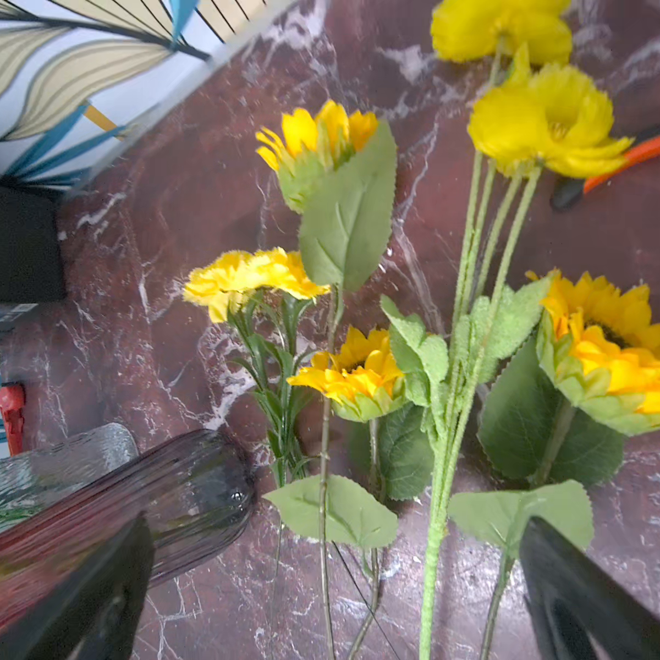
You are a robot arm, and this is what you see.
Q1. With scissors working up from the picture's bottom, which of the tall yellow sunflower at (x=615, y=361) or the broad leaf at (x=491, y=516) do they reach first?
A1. the broad leaf

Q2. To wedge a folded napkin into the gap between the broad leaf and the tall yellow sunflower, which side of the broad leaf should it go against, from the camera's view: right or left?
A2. right

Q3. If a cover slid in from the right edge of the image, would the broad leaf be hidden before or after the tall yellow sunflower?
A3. after

